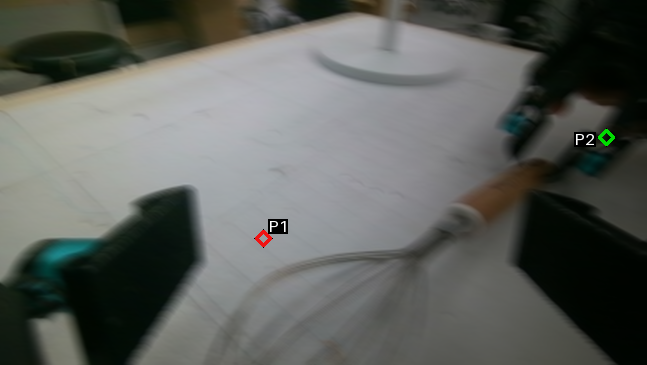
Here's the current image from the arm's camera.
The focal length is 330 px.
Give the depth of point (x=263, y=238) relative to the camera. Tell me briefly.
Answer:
It's about 19.7 centimetres away.
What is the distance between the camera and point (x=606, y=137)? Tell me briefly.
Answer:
Close to 21.6 centimetres.
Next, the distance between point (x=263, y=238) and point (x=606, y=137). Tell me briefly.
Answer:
Somewhere around 23.1 centimetres.
